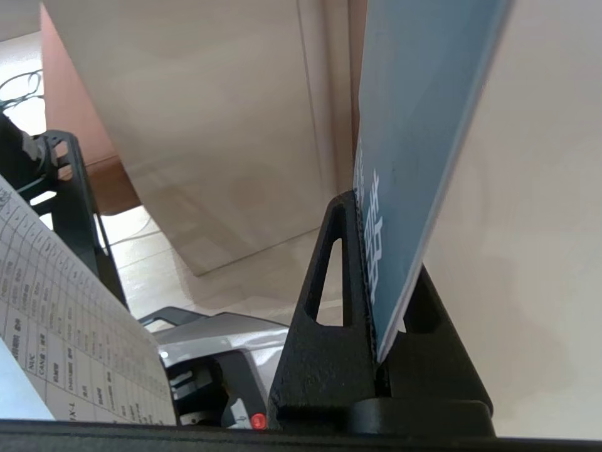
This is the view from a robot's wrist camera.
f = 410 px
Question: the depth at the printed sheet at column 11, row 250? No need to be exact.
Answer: 30 cm

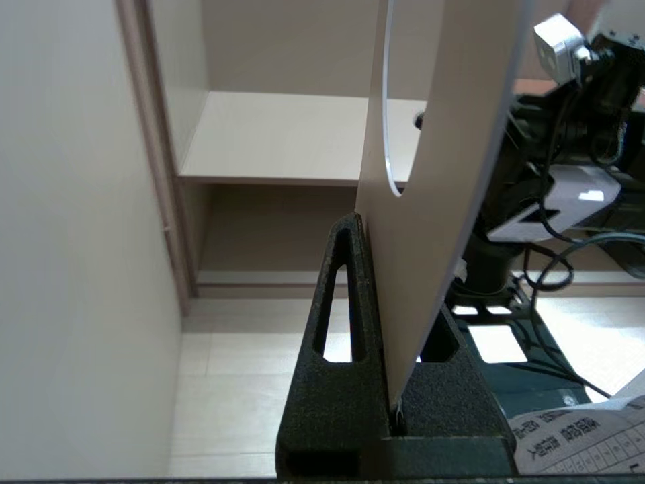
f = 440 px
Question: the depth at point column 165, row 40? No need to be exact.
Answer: 88 cm

